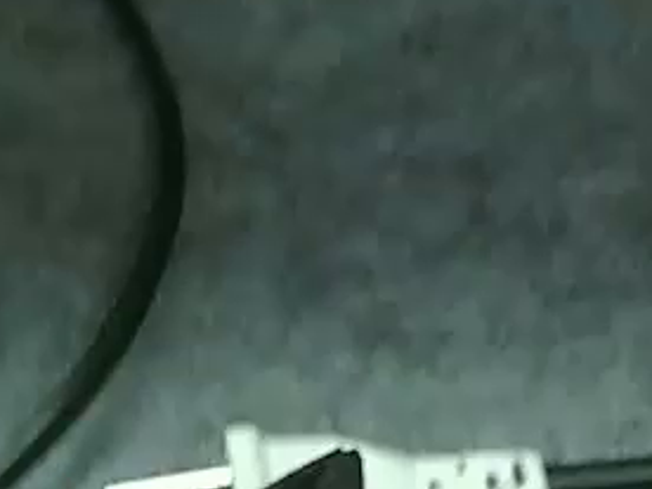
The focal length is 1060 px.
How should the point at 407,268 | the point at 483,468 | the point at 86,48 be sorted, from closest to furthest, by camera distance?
the point at 483,468 → the point at 407,268 → the point at 86,48

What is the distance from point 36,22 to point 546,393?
0.11m

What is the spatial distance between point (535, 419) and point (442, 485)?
0.02 meters

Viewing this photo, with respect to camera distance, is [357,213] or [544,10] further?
[544,10]

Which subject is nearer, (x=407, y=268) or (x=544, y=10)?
(x=407, y=268)

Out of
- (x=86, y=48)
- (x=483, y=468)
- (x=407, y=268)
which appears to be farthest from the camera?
(x=86, y=48)

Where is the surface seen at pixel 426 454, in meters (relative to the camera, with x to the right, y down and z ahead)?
(0.014, 0.029, 0.144)

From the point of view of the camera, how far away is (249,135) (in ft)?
0.57

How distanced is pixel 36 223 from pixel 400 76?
0.207 feet

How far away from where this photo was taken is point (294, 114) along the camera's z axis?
177 mm

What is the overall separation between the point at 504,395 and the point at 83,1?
0.10 m

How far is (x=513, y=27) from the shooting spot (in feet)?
0.61

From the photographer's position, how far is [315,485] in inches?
4.44

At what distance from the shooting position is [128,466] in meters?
0.14

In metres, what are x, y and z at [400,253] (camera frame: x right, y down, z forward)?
(0.011, 0.001, 0.162)

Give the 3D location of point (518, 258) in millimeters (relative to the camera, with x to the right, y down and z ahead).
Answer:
(29, 2, 161)

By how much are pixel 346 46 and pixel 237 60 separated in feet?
0.06

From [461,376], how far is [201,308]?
3.9cm

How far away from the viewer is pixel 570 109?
0.579ft

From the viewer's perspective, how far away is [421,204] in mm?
167

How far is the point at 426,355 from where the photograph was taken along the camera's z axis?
0.15 meters

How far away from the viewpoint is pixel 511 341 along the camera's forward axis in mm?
153
